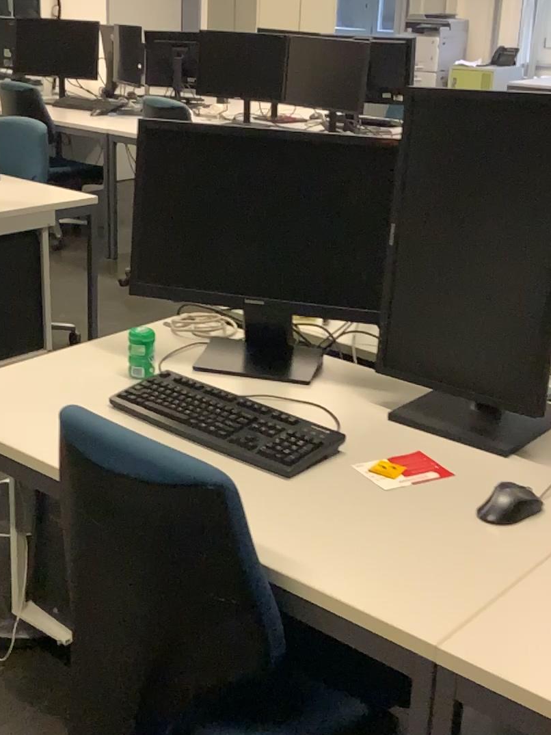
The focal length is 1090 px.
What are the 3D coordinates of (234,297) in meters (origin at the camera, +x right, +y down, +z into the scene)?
(-0.08, -0.15, 2.27)

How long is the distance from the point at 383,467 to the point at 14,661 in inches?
43.5

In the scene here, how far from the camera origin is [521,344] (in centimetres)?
196

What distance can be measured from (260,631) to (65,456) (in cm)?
36

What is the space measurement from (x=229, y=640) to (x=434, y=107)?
1068mm

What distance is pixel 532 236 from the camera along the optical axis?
1.91 metres

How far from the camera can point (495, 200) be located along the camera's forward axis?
1.94 metres

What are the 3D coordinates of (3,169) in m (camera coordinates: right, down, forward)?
(-1.07, -0.78, 4.25)

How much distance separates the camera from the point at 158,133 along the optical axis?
2261 mm

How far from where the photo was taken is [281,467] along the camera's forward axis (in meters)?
1.85

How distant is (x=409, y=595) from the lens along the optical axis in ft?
5.00

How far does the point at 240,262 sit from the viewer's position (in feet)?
7.38

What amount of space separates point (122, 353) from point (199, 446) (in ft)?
1.65

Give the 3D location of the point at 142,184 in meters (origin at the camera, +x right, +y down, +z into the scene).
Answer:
(-0.28, -0.38, 2.27)

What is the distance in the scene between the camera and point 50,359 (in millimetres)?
2310

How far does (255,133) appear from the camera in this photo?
7.20 ft
